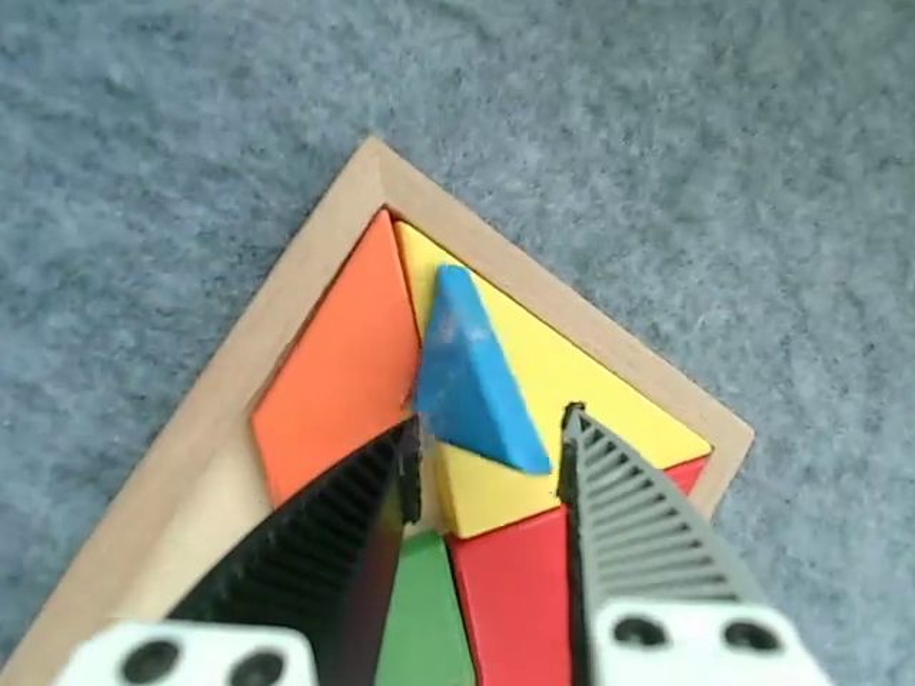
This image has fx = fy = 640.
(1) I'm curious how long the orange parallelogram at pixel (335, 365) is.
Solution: I'd put the orange parallelogram at pixel (335, 365) at 50 millimeters.
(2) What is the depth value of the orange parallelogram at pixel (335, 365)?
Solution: Roughly 128 millimeters from the viewpoint.
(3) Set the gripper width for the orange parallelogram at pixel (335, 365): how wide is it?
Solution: Just about 25 millimeters.
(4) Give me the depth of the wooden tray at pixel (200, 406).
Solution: It's roughly 119 millimeters from the lens.
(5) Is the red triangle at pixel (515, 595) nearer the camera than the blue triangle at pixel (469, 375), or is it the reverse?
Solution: Closer: the blue triangle
